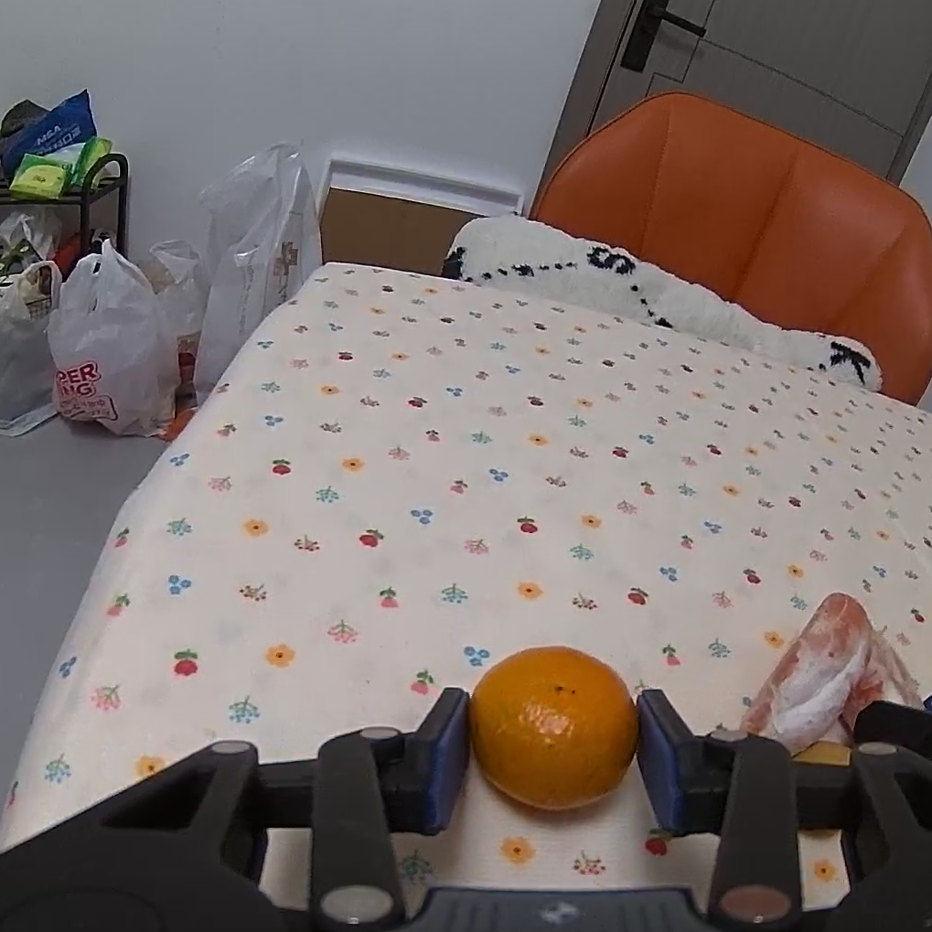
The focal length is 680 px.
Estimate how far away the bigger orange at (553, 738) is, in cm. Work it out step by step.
Real size ≈ 3.6 cm
Endpoints: (553, 647), (553, 808)
Size in the image = 808 − 647 = 161 px
Distance from the camera = focal length × real size / size in the image = 680 × 3.6 / 161 = 15.2 cm
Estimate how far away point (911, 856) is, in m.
0.062
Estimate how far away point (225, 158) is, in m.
1.277
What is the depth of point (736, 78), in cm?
128.8
